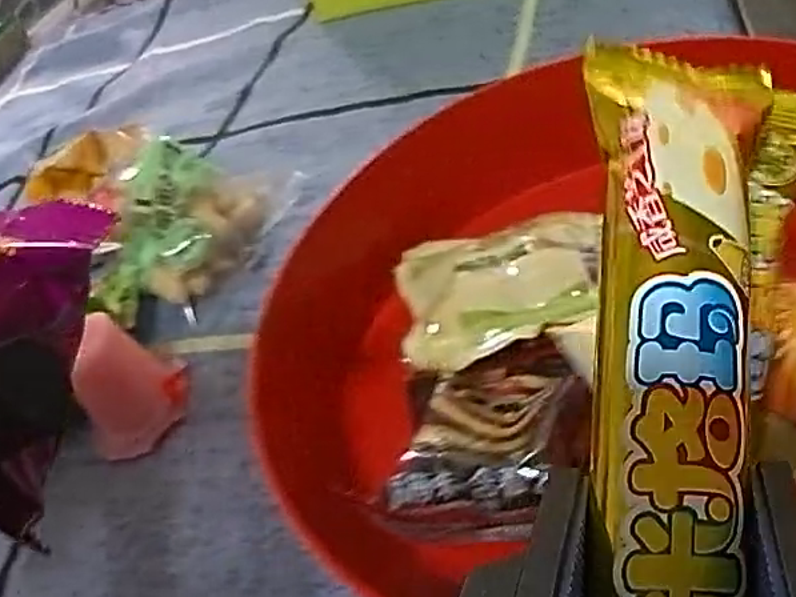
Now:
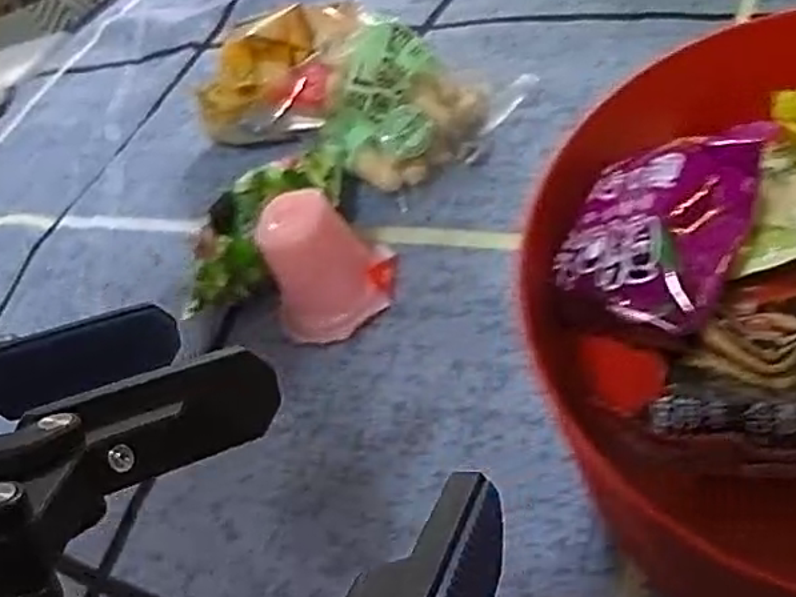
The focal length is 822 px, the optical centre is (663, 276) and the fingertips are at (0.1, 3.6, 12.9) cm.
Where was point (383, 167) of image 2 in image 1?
[171, 281]
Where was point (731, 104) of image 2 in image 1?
[483, 172]
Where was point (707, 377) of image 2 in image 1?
[436, 450]
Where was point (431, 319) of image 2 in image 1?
[221, 422]
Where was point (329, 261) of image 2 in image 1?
[126, 379]
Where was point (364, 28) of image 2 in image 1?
[147, 147]
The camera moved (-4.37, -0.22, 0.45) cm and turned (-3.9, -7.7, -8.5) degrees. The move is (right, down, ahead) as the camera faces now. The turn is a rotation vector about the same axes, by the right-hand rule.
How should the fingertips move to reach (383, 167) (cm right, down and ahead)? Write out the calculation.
In image 1: (171, 281)
Lens distortion: too large to triangulate
Depth by eye ~ 29.8 cm
Right of the camera ~ -10.7 cm
Down from the camera ~ -4.2 cm
Offset = (right, down, depth) - fingertips = (-10.7, -4.2, 29.8) - (0.1, 3.6, 12.9) = (-10.8, -7.8, 16.9) cm
Between the fingers? no
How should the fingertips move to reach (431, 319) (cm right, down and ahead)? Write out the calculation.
In image 1: (221, 422)
Lens distortion: too large to triangulate
Depth by eye ~ 26.2 cm
Right of the camera ~ -7.6 cm
Down from the camera ~ 1.4 cm
Offset = (right, down, depth) - fingertips = (-7.6, 1.4, 26.2) - (0.1, 3.6, 12.9) = (-7.7, -2.2, 13.3) cm
Between the fingers? no
